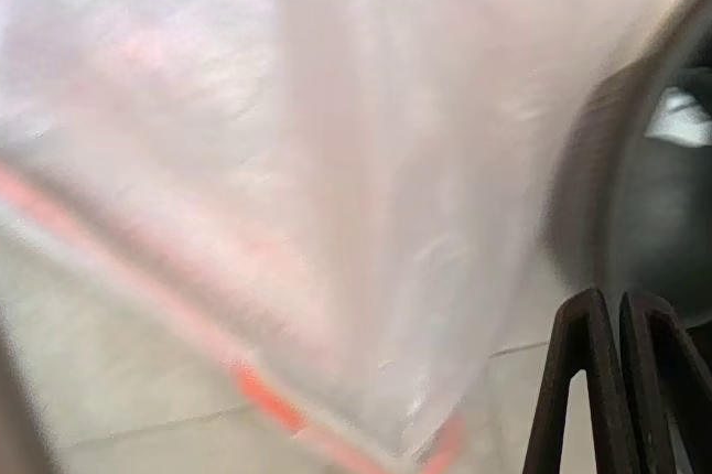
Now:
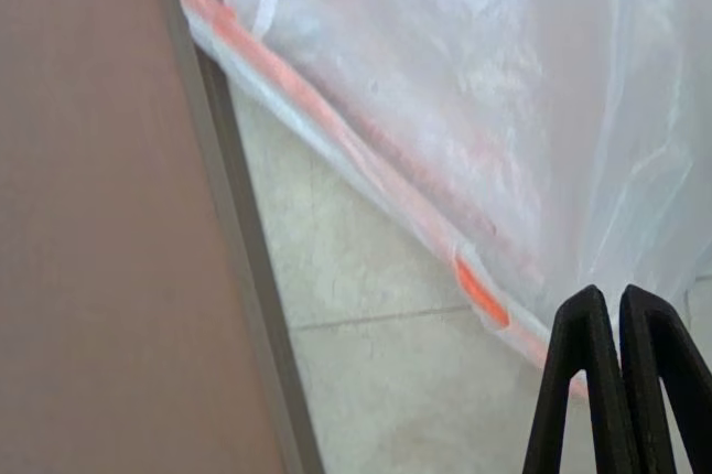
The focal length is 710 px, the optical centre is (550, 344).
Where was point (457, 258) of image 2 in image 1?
[239, 361]
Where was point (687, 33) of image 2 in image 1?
[455, 124]
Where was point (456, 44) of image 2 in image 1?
[214, 142]
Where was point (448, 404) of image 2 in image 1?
out of view
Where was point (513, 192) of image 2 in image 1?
[294, 288]
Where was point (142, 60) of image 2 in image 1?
out of view
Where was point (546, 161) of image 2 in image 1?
[325, 255]
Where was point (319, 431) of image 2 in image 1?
out of view
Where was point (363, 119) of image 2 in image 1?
[117, 223]
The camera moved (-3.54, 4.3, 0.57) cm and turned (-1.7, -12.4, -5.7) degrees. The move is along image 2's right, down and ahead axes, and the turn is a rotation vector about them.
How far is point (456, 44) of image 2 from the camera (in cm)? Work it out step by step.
Same point in image 1: (214, 142)
Lens distortion: small
Corrected for the turn = (214, 142) rotated by (1.7, 12.4, 5.7) degrees = (405, 111)
Disparity in y = 111 − 44 = 67 px
Pixels from centre = 111 − 344 = -233 px
Depth = (focal length × move down − pixels from centre × move ahead) / disparity = (710 × 4.3 − (-233) × 0.57) / 67 = (3053 − (-132.81)) / 67 = 3185.81 / 67 = 47.5 cm
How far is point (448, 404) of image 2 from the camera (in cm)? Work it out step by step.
Same point in image 1: out of view, so can't triangulate
Estimated depth ≈ 56.8 cm
